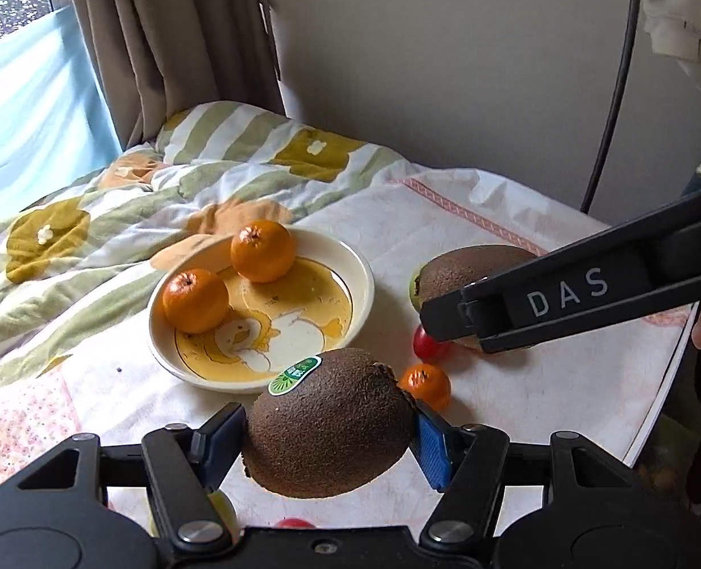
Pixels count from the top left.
Would you say the point at (299, 72) is behind the stickered kiwi at (329, 422), depth-wise, from the camera's view? (Y/N) Y
Would you say the point at (321, 275) is behind the point at (388, 121), depth-wise, from the camera's view? (Y/N) N
Would you say the point at (336, 185) is behind the point at (588, 407), depth-wise, from the camera's view? (Y/N) Y
Would you say the point at (326, 86) is behind the point at (164, 205), depth-wise, from the camera's view? (Y/N) Y
Let me check the distance from the point at (321, 275) to the stickered kiwi at (329, 422). Answer in a sentence. The vector from the point at (321, 275) to the stickered kiwi at (329, 422) has a length of 0.291 m.
